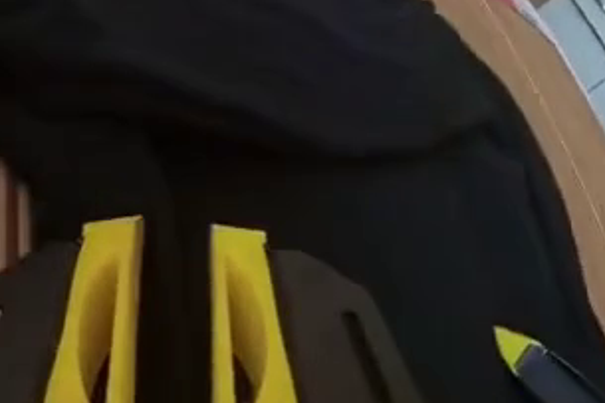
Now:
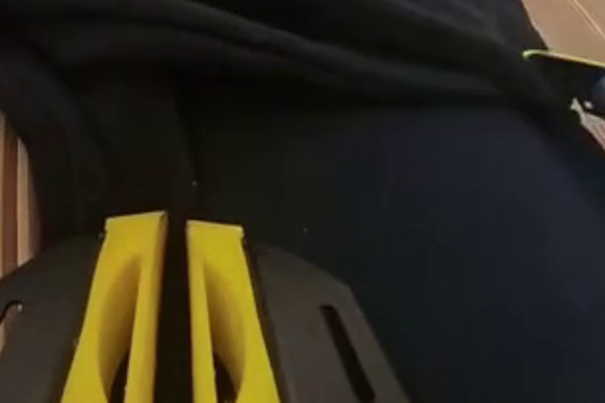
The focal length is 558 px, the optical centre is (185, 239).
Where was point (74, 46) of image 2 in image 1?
[50, 95]
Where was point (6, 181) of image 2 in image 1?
out of view
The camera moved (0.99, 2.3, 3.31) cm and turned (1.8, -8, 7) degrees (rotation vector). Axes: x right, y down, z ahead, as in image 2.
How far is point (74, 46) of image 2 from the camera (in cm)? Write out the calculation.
Match in image 1: (50, 95)
Lens distortion: too large to triangulate
Depth: about 18.9 cm
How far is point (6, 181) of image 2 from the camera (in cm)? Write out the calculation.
Match in image 1: out of view, so can't triangulate
Depth: about 17.0 cm
